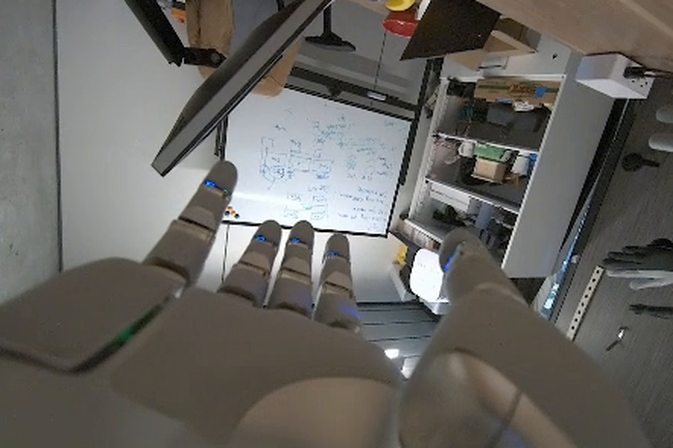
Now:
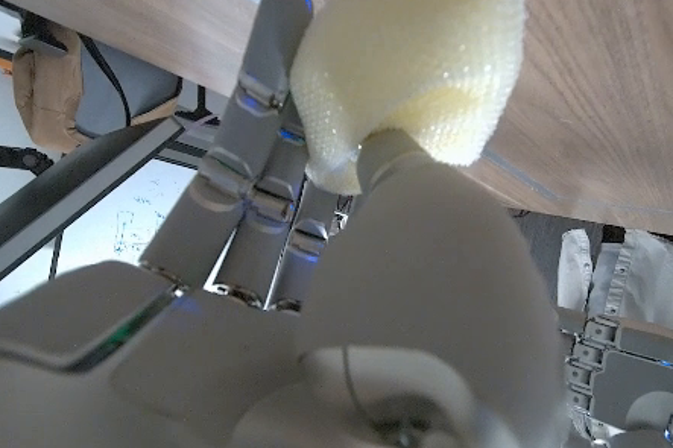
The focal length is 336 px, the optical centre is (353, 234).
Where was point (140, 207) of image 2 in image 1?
[278, 134]
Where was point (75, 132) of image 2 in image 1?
hidden
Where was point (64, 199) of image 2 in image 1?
[249, 60]
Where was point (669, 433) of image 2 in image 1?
out of view
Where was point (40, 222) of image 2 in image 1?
[235, 79]
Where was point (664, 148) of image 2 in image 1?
out of view
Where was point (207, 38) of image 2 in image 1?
out of view
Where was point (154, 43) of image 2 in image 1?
out of view
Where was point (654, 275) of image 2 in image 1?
out of view
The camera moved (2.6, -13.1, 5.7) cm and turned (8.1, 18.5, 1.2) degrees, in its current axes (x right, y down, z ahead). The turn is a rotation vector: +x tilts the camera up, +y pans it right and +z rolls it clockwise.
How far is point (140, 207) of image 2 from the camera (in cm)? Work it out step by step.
Same point in image 1: (278, 134)
Lens distortion: small, but non-square pixels can throw off triangulation
Depth: about 169.4 cm
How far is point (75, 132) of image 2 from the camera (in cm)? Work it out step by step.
Same point in image 1: hidden, so can't triangulate
Depth: about 136.4 cm
